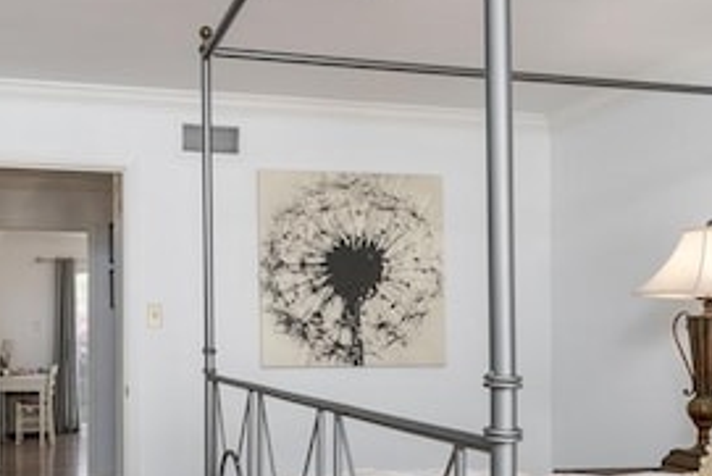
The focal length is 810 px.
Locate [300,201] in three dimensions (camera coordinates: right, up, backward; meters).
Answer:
(-0.30, 0.17, -4.13)

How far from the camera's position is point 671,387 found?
3.73m

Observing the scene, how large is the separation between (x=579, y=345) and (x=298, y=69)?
1.99m

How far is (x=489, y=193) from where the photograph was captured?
91 cm

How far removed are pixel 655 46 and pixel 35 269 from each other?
735cm

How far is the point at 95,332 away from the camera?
231 inches

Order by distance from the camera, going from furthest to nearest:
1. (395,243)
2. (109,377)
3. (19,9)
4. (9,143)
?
1. (109,377)
2. (395,243)
3. (9,143)
4. (19,9)

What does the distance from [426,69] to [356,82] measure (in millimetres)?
1393

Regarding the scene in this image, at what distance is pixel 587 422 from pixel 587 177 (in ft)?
4.00

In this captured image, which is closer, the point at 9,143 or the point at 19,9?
the point at 19,9

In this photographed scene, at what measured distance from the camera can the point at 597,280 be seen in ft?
13.9

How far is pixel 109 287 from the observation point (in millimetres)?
5862

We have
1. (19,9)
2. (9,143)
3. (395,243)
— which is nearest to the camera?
(19,9)

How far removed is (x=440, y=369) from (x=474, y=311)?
1.14 ft

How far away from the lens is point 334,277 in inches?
164

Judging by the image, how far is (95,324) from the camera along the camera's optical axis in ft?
19.2

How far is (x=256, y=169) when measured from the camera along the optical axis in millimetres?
4081

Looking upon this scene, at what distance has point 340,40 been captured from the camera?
11.1ft

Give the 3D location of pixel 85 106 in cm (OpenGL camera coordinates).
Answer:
(-129, 62, -377)

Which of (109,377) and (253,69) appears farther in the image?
(109,377)

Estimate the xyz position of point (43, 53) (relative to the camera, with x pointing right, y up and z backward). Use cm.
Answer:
(-130, 76, -329)

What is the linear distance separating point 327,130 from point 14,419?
5592mm

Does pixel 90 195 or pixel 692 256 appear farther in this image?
pixel 90 195
